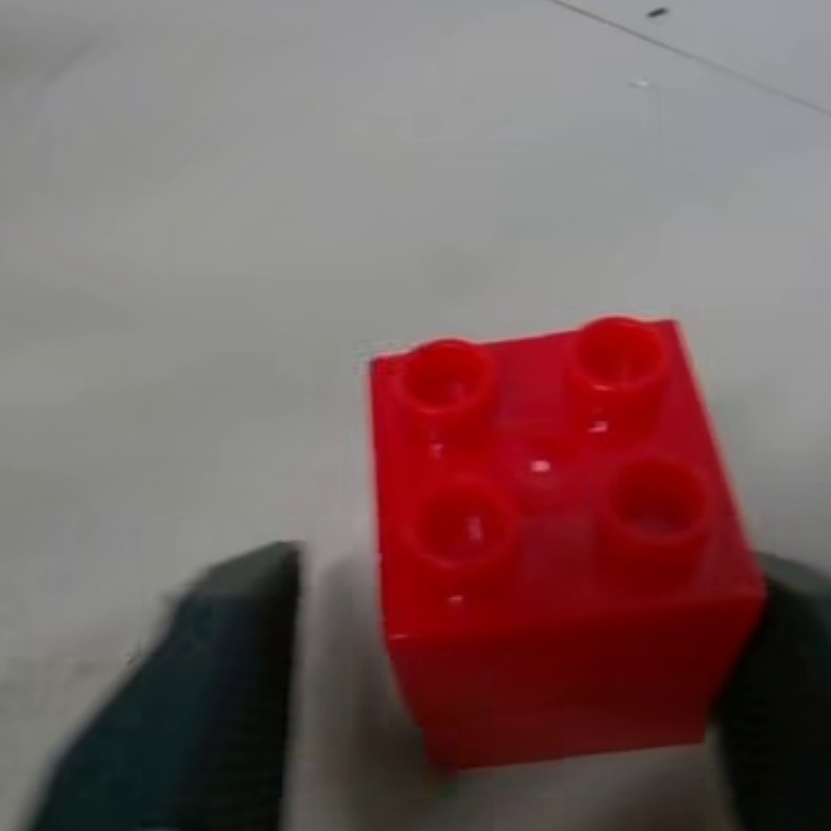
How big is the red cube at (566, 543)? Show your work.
True span ≈ 4.3 cm
Edges: (542, 335), (590, 751)
Apparent span = sqrt((590 - 542)^2 + (751 - 335)^2) = 419 px
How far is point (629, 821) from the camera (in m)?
0.087
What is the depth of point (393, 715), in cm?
9.6
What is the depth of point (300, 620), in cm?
10.0
